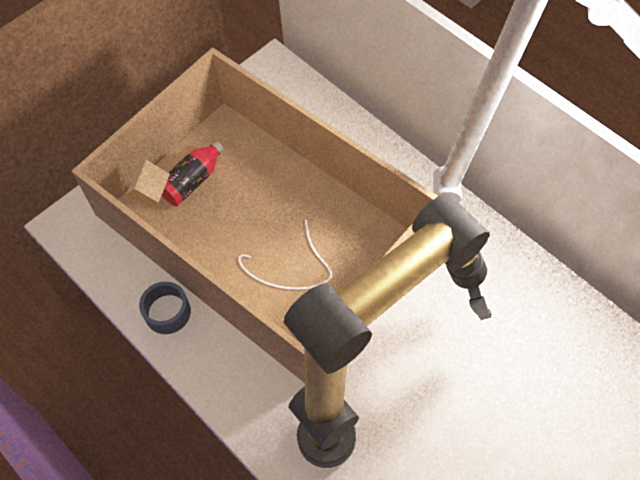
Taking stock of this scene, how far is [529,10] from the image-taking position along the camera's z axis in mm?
1166

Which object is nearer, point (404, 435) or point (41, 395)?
point (404, 435)

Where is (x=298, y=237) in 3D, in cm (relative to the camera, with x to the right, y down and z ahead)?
(-4.5, -0.5, 173.3)

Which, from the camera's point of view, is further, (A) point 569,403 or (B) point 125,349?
(B) point 125,349

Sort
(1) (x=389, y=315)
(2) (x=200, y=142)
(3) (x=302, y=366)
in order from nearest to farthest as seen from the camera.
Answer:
(3) (x=302, y=366) → (1) (x=389, y=315) → (2) (x=200, y=142)

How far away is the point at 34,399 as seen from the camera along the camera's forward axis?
2.38m

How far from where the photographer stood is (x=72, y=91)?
1.96m

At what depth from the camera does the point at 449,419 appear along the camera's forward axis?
1.54 meters

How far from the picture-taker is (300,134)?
175.7cm

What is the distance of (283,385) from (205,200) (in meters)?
0.45

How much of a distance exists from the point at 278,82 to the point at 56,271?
0.90m

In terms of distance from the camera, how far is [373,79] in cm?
184.7

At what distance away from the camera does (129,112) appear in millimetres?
2153

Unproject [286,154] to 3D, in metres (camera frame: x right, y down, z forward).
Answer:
(-0.073, -0.188, 1.834)

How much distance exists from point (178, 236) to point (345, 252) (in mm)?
351

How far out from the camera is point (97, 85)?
2.00m

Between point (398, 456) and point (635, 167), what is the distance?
650 millimetres

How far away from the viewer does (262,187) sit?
1.80 meters

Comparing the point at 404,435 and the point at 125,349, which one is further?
the point at 125,349

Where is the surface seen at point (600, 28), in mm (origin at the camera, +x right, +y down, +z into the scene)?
(991, -747, 2955)

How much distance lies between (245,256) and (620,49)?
1828 millimetres

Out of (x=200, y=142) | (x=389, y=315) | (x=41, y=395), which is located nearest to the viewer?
(x=389, y=315)

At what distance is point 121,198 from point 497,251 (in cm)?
80.1
